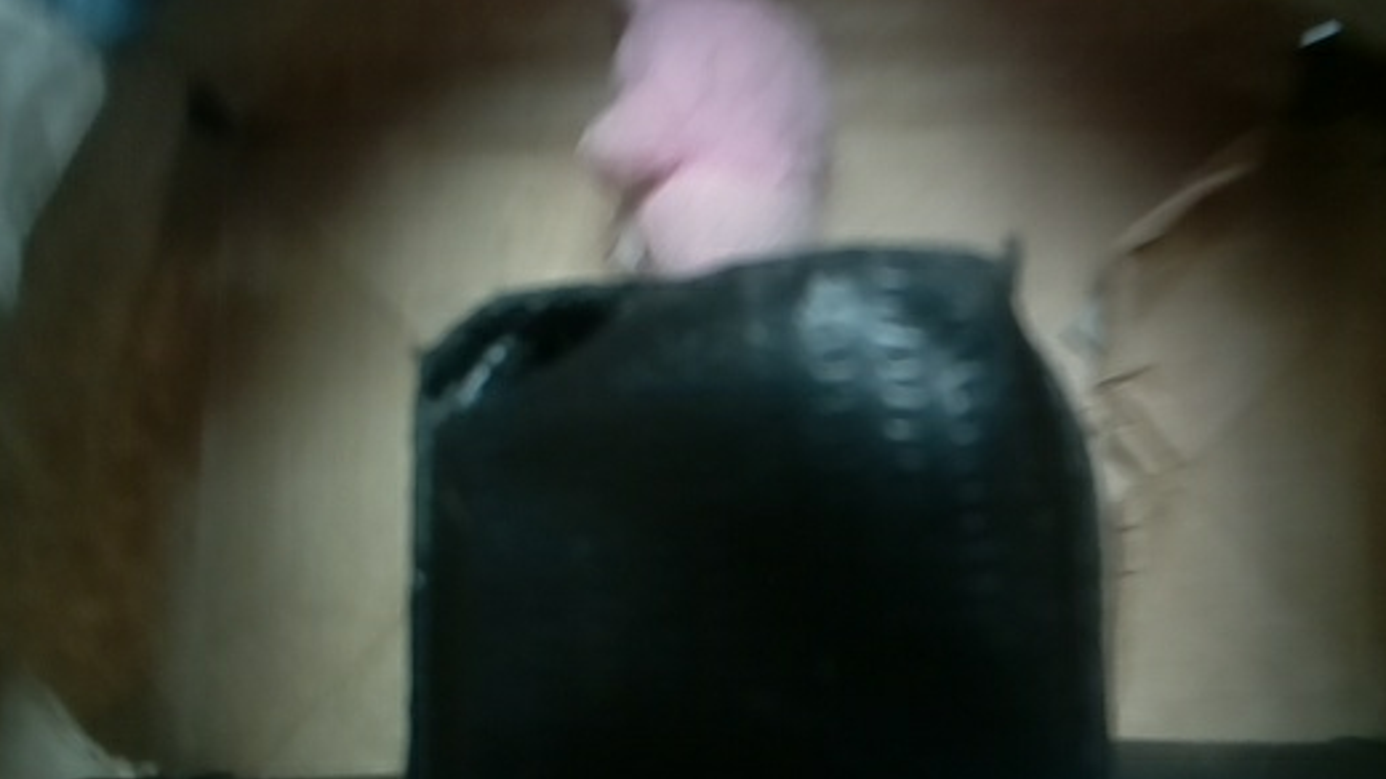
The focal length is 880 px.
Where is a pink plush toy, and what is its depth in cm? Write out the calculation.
Position in the image: (707, 142)
Edges: (617, 96), (827, 136)
Apparent span = √((827 − 617)² + (136 − 96)²) = 214 px
Actual span ≈ 3.9 cm
Distance from the camera = focal length × actual span / apparent span = 880 × 3.9 / 214 = 16.0 cm
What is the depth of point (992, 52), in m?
0.18
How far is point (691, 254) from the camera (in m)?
0.16
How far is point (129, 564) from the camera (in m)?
0.18
